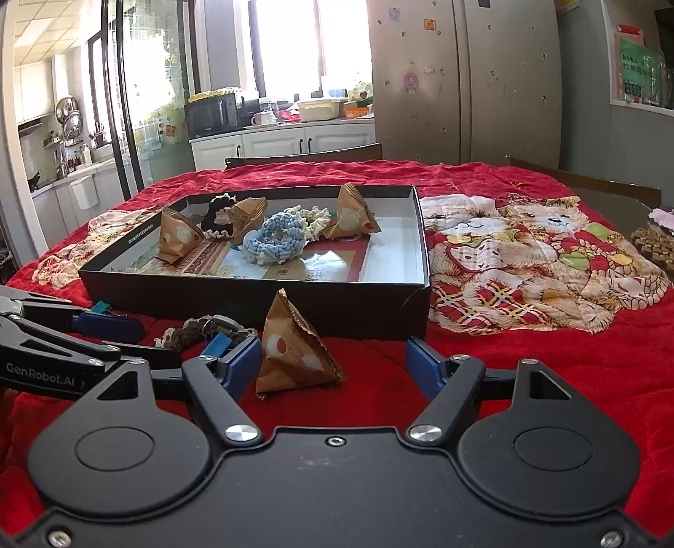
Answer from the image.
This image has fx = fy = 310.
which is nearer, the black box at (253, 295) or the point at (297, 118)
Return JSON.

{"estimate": "black box at (253, 295)"}

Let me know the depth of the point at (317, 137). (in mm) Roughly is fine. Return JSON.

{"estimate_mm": 1783}

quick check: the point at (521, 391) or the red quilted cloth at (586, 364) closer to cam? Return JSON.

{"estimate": "point at (521, 391)"}

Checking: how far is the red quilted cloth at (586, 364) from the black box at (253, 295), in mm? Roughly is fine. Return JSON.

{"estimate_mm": 225}

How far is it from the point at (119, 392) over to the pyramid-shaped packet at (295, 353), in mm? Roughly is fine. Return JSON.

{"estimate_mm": 100}

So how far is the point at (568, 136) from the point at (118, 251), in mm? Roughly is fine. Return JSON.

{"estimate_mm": 1685}

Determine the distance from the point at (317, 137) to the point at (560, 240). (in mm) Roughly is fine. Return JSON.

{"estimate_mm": 1705}

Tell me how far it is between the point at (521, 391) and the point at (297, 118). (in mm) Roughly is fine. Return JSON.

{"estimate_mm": 2086}

